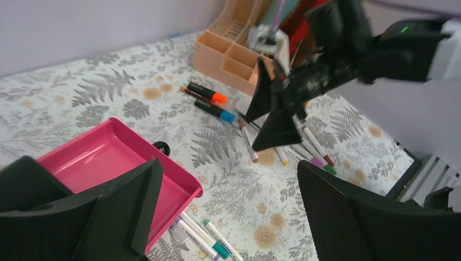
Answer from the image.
Q1. how far in front of the tool tip is the pink container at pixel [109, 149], along the approach
[inches] Round it.
A1. approximately 5 in

Q2. What lateral offset do the fingertips have to make up to be aligned with the pink container? [inches] Round it.
A2. 7 in to the left

Q3. Left of the end effector or right of it, where's the marker at pixel [210, 240]?
A3. left

